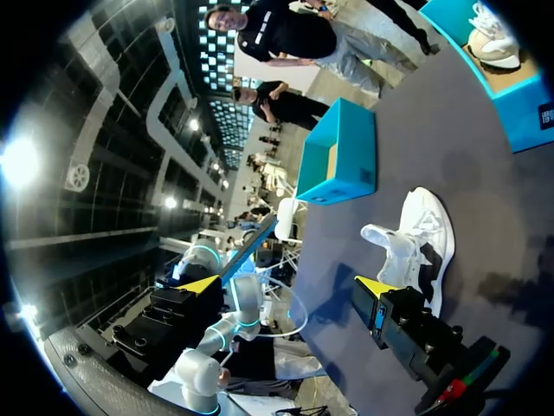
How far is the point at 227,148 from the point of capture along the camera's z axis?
7002mm

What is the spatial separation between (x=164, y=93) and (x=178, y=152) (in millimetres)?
2334

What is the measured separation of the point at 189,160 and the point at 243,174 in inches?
90.89

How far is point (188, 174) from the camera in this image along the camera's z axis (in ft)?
20.558

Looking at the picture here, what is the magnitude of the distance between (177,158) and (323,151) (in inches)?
253.08

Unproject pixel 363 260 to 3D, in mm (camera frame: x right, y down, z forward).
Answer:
(214, 137, 484)

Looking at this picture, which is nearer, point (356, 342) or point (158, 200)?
point (356, 342)

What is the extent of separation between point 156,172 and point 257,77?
4.306 metres

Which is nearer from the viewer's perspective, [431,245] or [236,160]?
[431,245]

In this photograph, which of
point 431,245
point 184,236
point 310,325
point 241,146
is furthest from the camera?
point 241,146

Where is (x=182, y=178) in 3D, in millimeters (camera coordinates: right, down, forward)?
(-4034, -1290, 5981)

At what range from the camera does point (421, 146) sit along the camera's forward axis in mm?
324

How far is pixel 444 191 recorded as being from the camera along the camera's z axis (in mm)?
258

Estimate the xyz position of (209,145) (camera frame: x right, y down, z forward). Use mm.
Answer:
(-3318, -2822, 6705)

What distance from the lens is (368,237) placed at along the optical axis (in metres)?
0.264

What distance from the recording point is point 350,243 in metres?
0.573

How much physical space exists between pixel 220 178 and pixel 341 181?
7454 mm

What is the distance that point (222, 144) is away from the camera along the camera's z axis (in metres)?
6.974

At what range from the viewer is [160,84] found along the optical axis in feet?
10.447

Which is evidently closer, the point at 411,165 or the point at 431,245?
the point at 431,245

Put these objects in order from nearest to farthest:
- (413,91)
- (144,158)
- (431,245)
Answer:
(431,245), (413,91), (144,158)

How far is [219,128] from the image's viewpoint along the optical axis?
6661mm

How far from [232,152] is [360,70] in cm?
695.0
